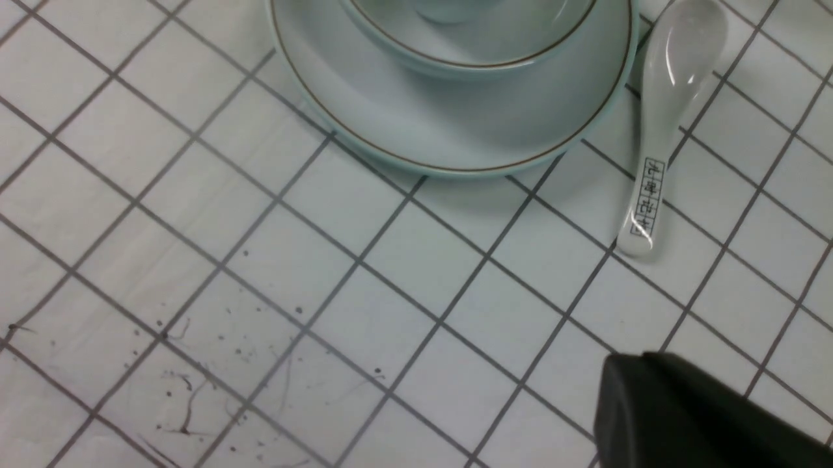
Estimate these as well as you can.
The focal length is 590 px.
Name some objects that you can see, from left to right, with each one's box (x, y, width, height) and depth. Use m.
pale green plate: [266, 0, 372, 178], 0.282 m
white ceramic spoon: [617, 0, 111, 256], 0.296 m

